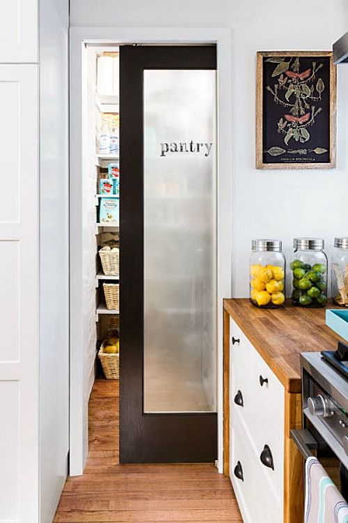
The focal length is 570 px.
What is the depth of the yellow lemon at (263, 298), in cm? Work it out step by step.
Opposite edges: (262, 290), (262, 306)
Actual span ≈ 6.8 cm
Span in the image = 306 - 290 = 16 px
Depth = focal length * actual span / span in the image = 570 * 6.8 / 16 = 242.2 cm
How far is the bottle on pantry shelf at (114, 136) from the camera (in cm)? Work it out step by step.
Opposite edges: (114, 117), (114, 155)
Actual span ≈ 29.0 cm
Span in the image = 155 - 117 = 38 px
Depth = focal length * actual span / span in the image = 570 * 29.0 / 38 = 435.0 cm
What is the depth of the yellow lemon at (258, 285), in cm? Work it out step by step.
Opposite edges: (250, 284), (265, 284)
Actual span ≈ 6.7 cm
Span in the image = 265 - 250 = 15 px
Depth = focal length * actual span / span in the image = 570 * 6.7 / 15 = 254.6 cm
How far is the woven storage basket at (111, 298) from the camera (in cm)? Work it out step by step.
Opposite edges: (110, 283), (111, 310)
Actual span ≈ 21.3 cm
Span in the image = sqrt((111 - 110)^2 + (310 - 283)^2) = 27 px
Depth = focal length * actual span / span in the image = 570 * 21.3 / 27 = 449.7 cm
